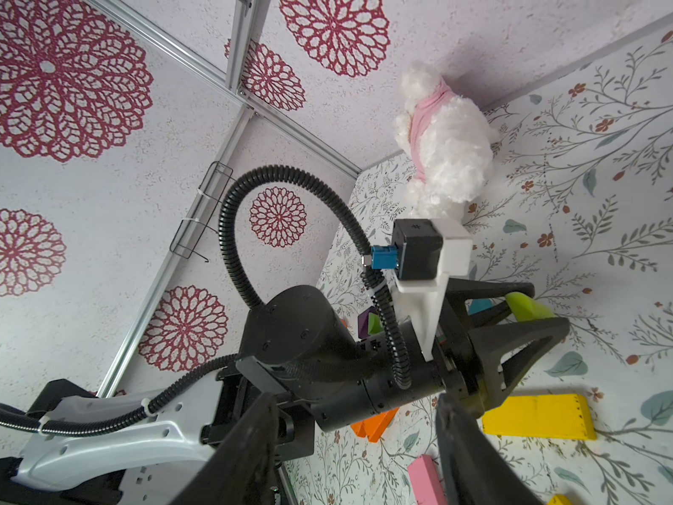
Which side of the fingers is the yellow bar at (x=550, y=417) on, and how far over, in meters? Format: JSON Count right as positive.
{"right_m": 0.163}
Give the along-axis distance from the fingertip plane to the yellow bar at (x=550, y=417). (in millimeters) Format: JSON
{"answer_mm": 94}
